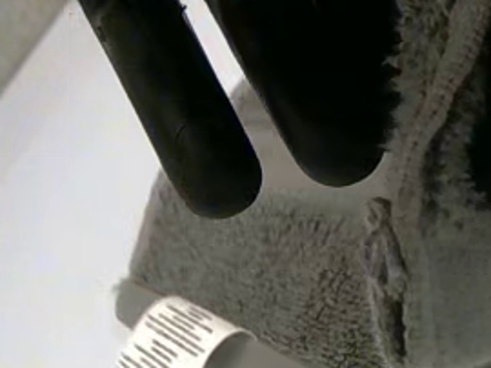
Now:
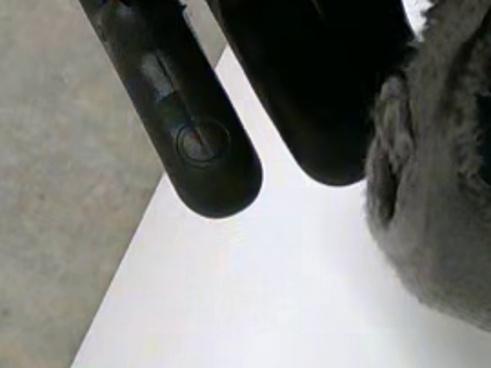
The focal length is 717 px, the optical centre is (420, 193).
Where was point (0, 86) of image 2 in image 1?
out of view
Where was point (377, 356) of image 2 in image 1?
[19, 337]
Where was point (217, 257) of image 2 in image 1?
out of view
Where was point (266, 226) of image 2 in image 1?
out of view
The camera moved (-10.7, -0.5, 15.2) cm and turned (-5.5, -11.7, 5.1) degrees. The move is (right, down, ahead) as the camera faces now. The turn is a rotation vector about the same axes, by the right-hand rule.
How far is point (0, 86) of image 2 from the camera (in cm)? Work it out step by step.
In image 1: out of view, so can't triangulate
Depth by eye ≈ 46.6 cm
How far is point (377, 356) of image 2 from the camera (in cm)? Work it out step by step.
In image 1: (19, 337)
Lens distortion: small
With the camera's turn undone = (19, 337) rotated by (5.5, 11.7, -5.1) degrees = (208, 283)
Shift in x = 208 − 377 = -169 px
Pixels from centre = 208 − 420 = -212 px
Depth = (focal length × move right − pixels from centre × move ahead) / shift = (717 × (-10.7) − (-212) × 15.2) / (-169) = (-7671.9 − (-3222.4)) / (-169) = -4449.5 / (-169) = 26.3 cm
